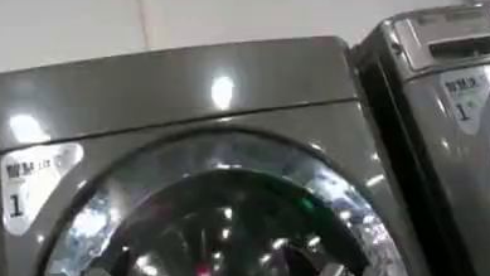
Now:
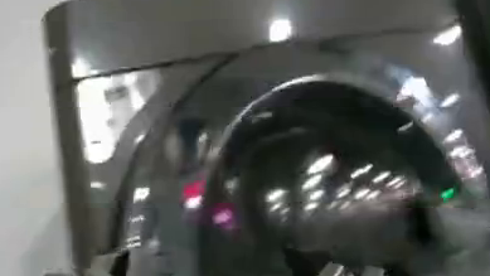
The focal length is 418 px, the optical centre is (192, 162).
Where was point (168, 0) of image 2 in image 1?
[94, 76]
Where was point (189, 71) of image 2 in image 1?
[113, 143]
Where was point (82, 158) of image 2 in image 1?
[3, 230]
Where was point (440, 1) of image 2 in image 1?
[346, 78]
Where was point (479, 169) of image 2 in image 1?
[388, 231]
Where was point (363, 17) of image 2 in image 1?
[278, 91]
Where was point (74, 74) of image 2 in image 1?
out of view
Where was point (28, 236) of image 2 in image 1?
out of view
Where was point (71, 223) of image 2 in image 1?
out of view
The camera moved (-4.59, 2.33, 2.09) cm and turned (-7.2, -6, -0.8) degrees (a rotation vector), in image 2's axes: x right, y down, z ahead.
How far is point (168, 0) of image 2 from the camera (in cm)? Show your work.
Match in image 1: (94, 76)
Lens distortion: small
Corrected for the turn = (94, 76) rotated by (7.2, 6, 0.8) degrees = (138, 21)
Parallax in x = 138 − 168 = -30 px
Pixels from centre = 138 − 192 = -54 px
Depth = (focal length × move right − pixels from centre × move ahead) ÷ parallax = (418 × (-4.59) − (-54) × 2.09) ÷ (-30) = (-1918.62 − (-112.86)) ÷ (-30) = -1805.76 ÷ (-30) = 60.2 cm
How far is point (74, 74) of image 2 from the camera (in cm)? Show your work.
Match in image 1: out of view, so can't triangulate
Depth by eye ≈ 58.1 cm
